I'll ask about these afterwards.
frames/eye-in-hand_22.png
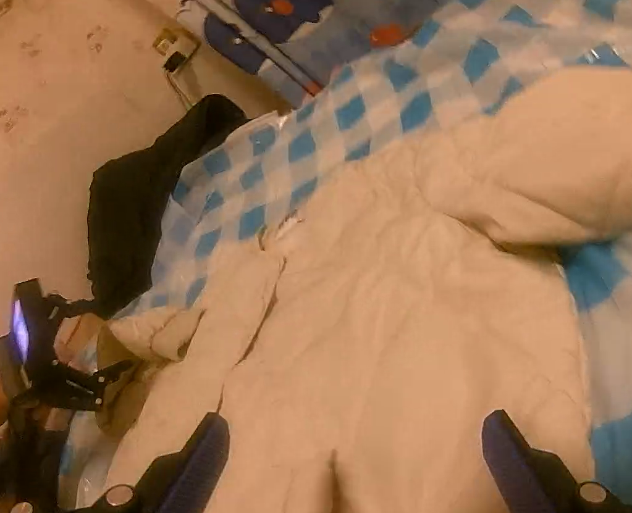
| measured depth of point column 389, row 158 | 395 millimetres |
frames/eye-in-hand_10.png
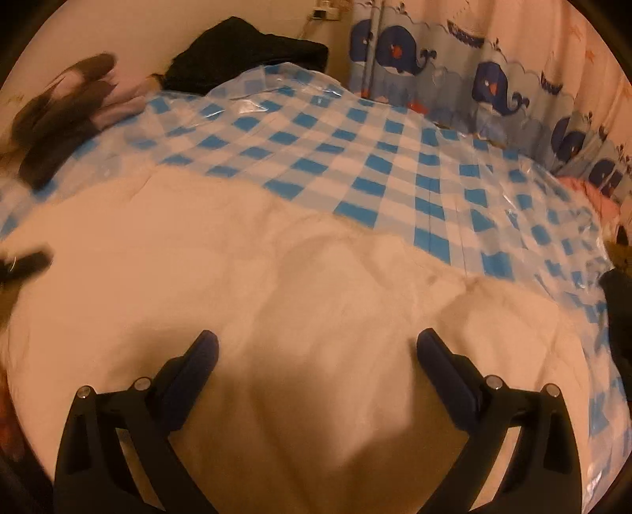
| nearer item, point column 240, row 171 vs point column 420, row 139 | Point column 240, row 171 |
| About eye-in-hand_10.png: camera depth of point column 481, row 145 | 560 millimetres |
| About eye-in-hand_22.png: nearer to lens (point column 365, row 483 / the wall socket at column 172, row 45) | Point column 365, row 483 |
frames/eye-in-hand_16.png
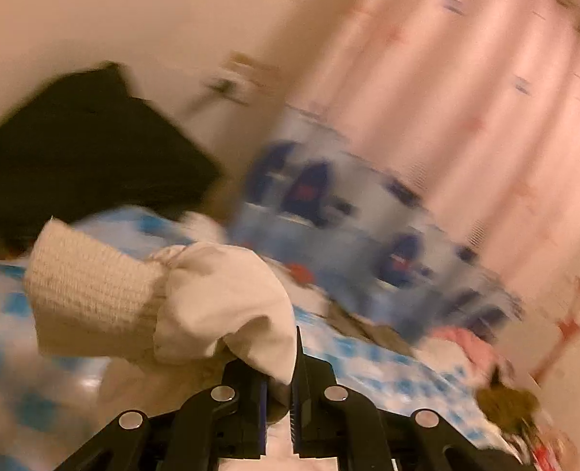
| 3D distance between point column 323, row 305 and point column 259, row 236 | 279 millimetres |
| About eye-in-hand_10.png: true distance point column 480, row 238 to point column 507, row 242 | 57 millimetres |
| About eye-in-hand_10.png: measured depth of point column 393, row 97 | 805 millimetres |
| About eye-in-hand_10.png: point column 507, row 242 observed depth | 316 millimetres |
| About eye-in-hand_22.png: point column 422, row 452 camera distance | 140 millimetres |
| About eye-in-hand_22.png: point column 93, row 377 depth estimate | 390 millimetres |
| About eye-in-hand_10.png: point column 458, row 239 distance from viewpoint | 319 millimetres |
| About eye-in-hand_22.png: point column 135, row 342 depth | 464 millimetres |
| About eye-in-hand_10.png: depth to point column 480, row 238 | 324 millimetres |
